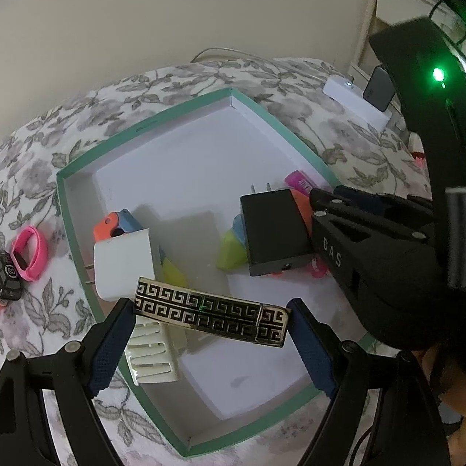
how wide the patterned bar is? [centimeters]
Answer: 1.9
Estimate the true distance between the patterned bar at column 211, row 314 and the teal-rimmed white tray at column 151, row 120. [centimeters]
Answer: 21.3
